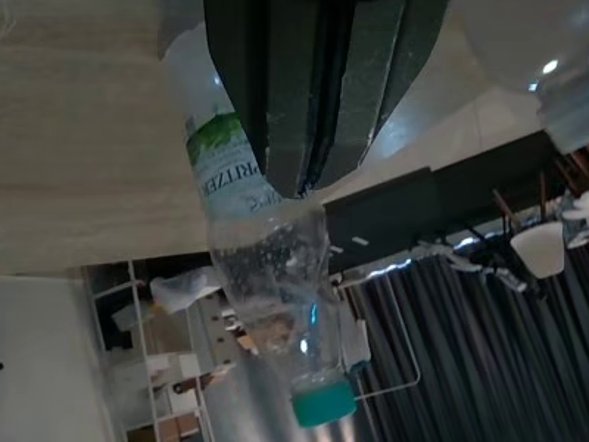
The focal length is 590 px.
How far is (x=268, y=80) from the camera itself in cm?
7.6

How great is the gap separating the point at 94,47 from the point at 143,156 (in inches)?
5.80

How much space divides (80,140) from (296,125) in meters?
0.322

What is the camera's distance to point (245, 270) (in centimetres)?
28.7

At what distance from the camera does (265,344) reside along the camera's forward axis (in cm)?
28.2

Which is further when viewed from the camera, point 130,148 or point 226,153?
point 130,148

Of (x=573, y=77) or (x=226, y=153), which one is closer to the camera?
(x=573, y=77)

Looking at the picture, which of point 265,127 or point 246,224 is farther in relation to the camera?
point 246,224

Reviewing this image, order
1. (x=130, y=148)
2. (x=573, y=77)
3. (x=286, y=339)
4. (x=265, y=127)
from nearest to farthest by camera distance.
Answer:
1. (x=265, y=127)
2. (x=573, y=77)
3. (x=286, y=339)
4. (x=130, y=148)

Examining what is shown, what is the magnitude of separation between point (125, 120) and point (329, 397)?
0.209 m

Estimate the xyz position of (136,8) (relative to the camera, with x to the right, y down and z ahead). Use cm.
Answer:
(-7.2, -9.6, 26.6)

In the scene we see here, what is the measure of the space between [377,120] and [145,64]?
253mm

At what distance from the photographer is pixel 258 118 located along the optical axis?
0.270ft

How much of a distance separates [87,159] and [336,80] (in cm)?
35.7

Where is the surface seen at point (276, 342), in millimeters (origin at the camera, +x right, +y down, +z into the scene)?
(-9, 58, 279)

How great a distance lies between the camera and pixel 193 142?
304 mm

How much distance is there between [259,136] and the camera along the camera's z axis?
8.6 centimetres

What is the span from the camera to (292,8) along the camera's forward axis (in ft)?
0.221

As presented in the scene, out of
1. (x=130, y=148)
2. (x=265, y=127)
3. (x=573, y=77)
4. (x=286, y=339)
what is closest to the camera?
(x=265, y=127)

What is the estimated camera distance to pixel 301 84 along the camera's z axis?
0.250 feet

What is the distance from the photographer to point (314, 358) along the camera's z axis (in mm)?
281

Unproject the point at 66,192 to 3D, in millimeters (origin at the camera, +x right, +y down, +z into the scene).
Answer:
(-176, -23, 444)

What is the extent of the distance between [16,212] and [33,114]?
160 millimetres
